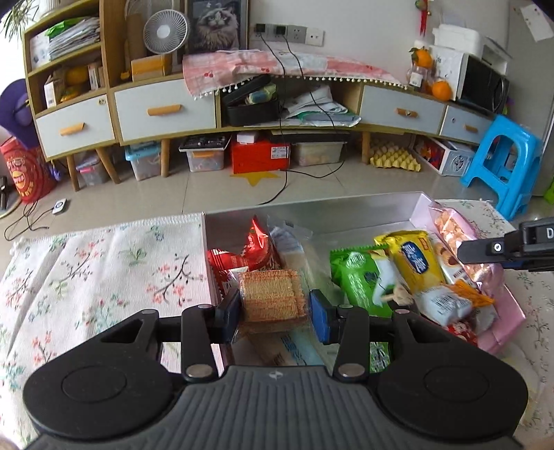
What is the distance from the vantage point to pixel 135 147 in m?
0.879

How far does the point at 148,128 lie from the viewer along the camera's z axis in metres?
0.794

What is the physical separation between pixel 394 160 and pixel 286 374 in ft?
4.141

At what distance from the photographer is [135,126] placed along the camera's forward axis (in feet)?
2.543

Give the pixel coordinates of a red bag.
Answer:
(242, 256)

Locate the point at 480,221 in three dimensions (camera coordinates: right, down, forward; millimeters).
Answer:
(331, -23, 317)

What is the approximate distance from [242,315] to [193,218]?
0.172m

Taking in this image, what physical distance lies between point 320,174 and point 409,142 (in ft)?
2.444

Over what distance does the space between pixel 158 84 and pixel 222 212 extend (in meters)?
0.770

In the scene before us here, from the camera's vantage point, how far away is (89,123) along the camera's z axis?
70.8 cm

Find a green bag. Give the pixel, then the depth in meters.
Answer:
(360, 280), 0.171 meters

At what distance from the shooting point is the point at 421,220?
278mm

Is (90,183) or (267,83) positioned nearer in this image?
(267,83)

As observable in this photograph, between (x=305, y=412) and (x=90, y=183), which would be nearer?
(x=305, y=412)

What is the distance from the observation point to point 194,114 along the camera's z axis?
0.803 meters

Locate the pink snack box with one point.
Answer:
[506,312]

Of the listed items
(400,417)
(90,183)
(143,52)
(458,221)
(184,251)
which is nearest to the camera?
(400,417)

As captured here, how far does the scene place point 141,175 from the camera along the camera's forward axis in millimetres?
945

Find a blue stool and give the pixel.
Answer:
(502, 163)

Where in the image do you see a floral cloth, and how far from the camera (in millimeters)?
(104, 263), 218 millimeters

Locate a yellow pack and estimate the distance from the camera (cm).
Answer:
(416, 260), 20.7 cm

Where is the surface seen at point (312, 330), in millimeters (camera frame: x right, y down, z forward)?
(25, 63, 162)

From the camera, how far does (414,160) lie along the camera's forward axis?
1137 mm
